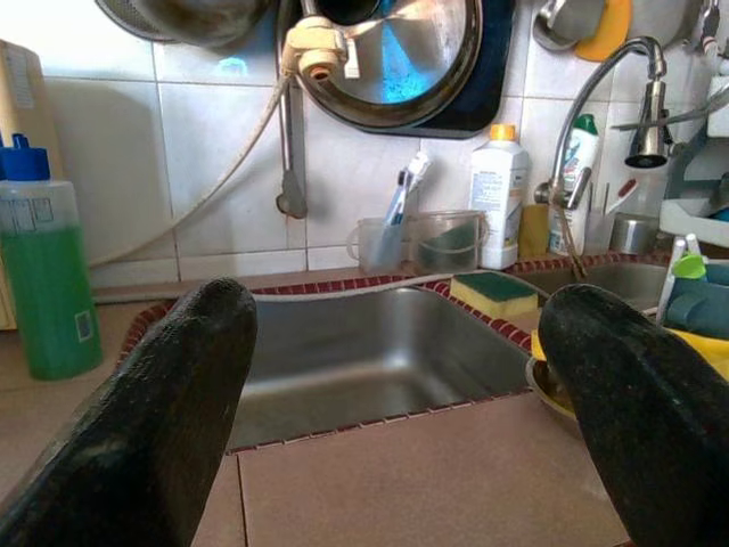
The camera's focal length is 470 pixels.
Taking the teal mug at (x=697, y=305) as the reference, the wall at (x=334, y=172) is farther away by 12.2 inches.
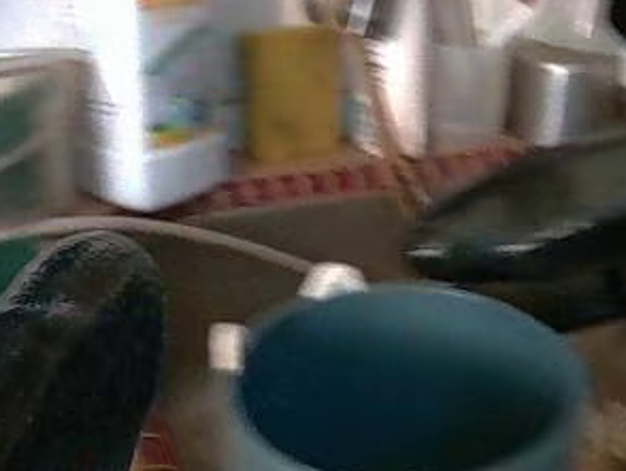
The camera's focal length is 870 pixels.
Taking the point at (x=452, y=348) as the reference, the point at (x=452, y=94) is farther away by 15.0 inches.
